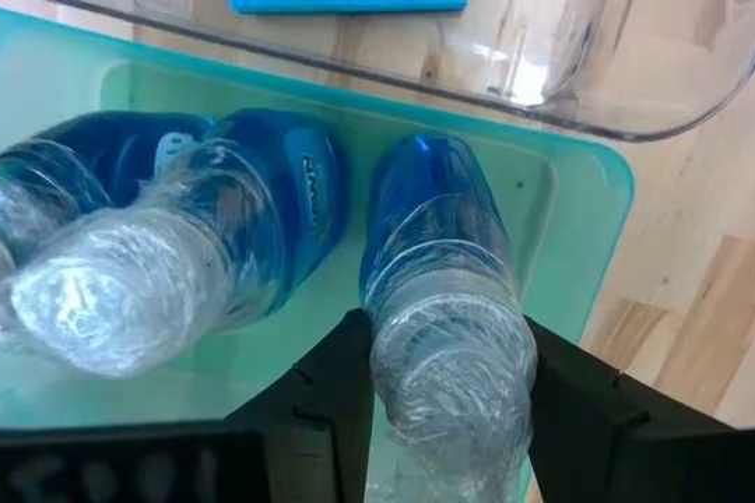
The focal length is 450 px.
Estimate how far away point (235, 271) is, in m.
0.12
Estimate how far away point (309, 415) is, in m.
0.06
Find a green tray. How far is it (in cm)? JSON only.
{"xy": [586, 210], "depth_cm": 24.5}
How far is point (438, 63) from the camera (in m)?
0.23
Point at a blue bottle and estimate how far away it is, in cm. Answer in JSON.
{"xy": [436, 252], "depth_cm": 10.4}
